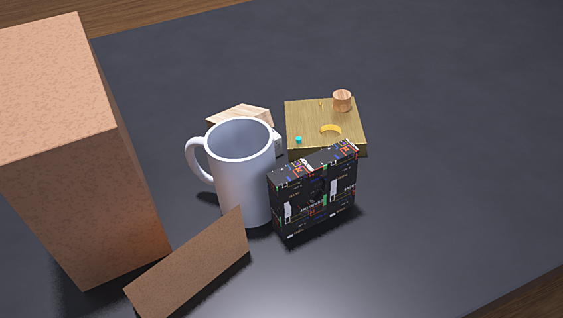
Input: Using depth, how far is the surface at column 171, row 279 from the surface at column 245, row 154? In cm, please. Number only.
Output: 15.8
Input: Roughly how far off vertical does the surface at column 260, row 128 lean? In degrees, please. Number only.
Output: 0
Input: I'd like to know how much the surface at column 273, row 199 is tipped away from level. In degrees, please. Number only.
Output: 90
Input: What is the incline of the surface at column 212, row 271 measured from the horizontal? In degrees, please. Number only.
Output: 90
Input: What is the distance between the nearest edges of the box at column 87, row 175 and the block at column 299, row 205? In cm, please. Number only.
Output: 10.6
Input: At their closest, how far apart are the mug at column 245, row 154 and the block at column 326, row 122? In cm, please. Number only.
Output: 4.6
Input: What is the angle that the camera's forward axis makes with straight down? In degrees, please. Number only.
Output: 46
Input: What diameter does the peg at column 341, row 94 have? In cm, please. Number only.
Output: 2.4
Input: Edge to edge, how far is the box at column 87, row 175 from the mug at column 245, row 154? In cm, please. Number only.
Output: 4.8
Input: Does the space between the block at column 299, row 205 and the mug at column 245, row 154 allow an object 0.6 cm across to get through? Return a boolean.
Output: true
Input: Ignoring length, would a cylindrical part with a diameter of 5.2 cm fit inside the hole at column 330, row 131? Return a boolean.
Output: false
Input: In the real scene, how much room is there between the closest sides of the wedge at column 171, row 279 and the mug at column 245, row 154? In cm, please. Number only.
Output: 1.0
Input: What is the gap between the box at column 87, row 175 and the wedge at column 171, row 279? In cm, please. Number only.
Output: 2.1
